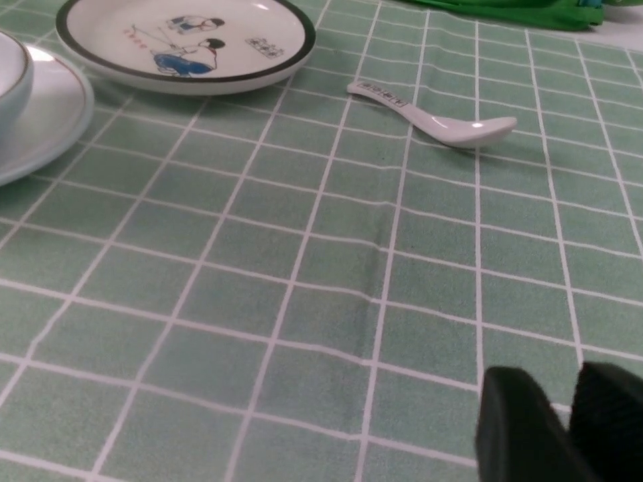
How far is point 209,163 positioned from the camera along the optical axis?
37.8cm

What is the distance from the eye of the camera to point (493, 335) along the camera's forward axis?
297 millimetres

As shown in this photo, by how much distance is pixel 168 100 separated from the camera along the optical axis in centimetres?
42.6

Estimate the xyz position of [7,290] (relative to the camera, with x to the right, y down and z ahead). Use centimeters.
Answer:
(-14.5, 2.3, 28.5)

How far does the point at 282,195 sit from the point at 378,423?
15.8 centimetres

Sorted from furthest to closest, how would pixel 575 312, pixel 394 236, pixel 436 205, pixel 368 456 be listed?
pixel 436 205
pixel 394 236
pixel 575 312
pixel 368 456

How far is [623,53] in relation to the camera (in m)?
0.58

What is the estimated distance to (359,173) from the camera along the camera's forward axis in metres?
0.39

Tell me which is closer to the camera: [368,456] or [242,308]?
[368,456]

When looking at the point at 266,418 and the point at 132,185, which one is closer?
the point at 266,418

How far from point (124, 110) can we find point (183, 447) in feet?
0.83

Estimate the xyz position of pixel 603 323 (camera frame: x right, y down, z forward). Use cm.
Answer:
(14.6, 4.3, 31.2)

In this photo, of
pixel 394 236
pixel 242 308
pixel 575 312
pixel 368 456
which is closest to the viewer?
pixel 368 456

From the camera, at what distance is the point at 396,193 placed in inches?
14.81

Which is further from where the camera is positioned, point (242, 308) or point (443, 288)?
point (443, 288)

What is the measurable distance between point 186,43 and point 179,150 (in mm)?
138

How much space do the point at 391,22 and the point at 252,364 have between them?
16.10 inches

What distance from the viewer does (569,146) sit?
44.3 centimetres

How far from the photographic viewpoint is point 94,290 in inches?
11.45

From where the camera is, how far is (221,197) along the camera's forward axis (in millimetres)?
355

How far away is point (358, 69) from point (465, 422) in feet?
1.05

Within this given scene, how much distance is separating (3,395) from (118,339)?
49 millimetres

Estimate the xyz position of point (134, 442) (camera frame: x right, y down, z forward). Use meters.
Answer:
(-0.072, 0.078, 0.236)
